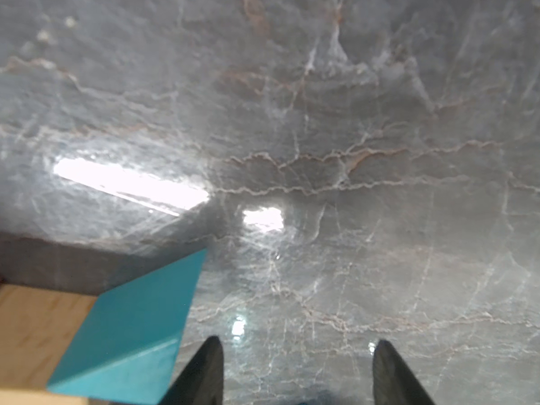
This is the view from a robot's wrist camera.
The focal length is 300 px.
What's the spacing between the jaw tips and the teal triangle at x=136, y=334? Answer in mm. The separation between the fingertips and the teal triangle at x=136, y=334 measures 47 millimetres.
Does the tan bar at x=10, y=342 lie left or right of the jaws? The tan bar at x=10, y=342 is positioned to the gripper's left.
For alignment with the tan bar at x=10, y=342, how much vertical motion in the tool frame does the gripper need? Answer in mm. The up/down move of the end effector in its own frame that lines it up with the tan bar at x=10, y=342 is 13 millimetres up.
